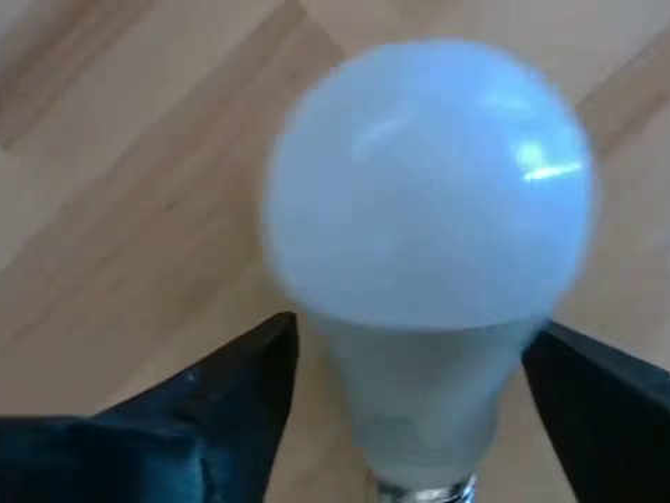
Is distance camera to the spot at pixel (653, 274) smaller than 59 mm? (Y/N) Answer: N.
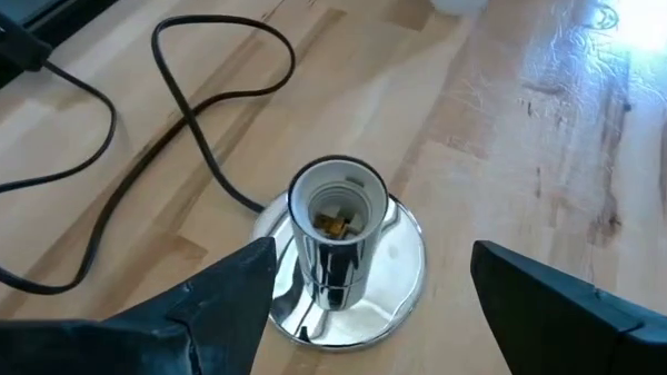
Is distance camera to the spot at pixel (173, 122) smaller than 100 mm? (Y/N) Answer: N.
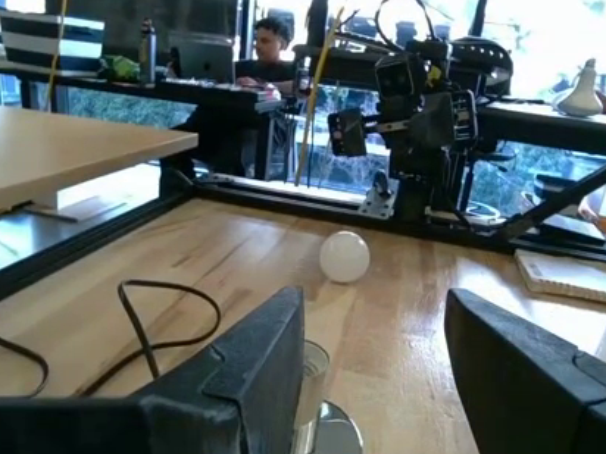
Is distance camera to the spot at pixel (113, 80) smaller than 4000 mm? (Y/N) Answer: Y.
